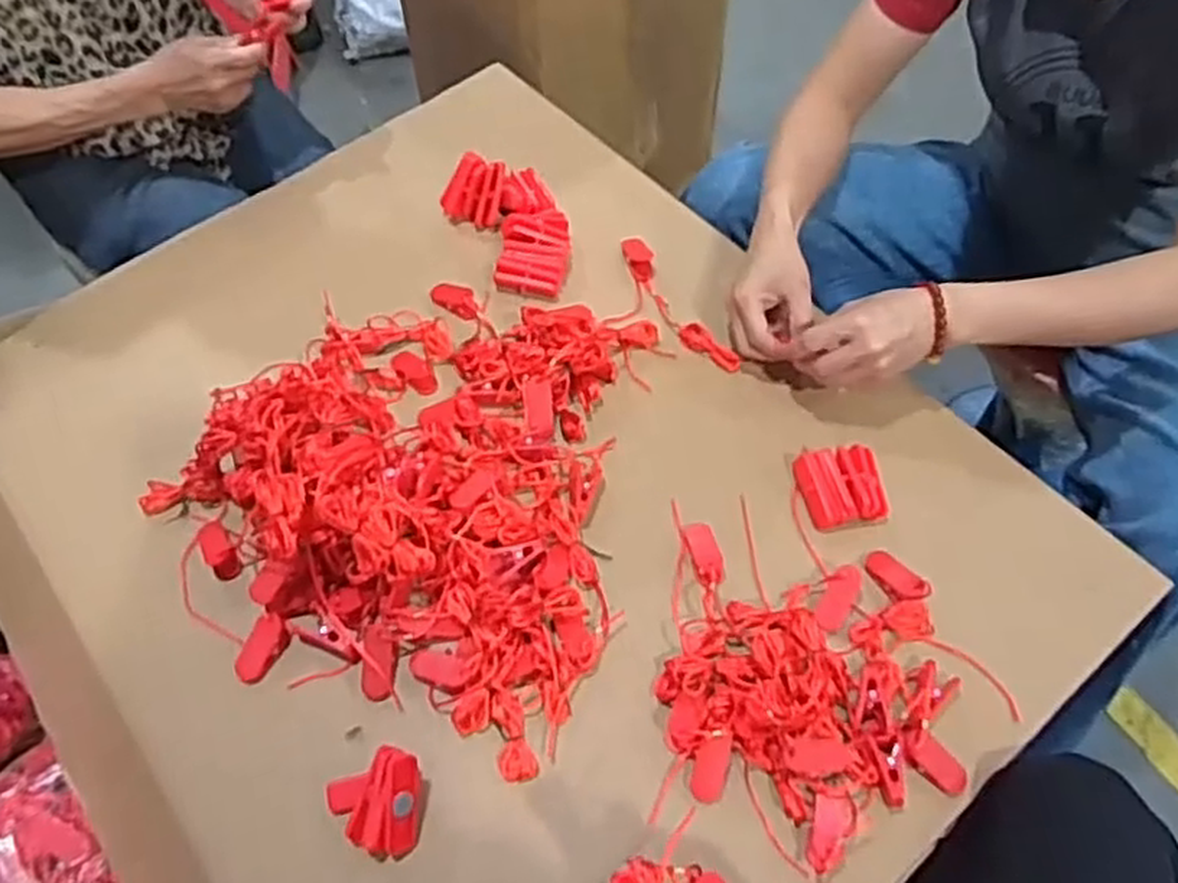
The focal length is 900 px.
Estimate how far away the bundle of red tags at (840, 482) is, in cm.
70.4
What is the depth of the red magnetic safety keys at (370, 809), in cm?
57.9
